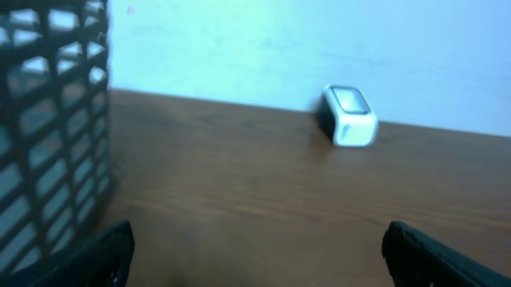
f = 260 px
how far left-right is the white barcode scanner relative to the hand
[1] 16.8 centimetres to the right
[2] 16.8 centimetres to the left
1
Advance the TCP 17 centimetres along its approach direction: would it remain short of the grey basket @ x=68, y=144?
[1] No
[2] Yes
1
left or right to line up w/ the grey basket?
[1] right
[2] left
2
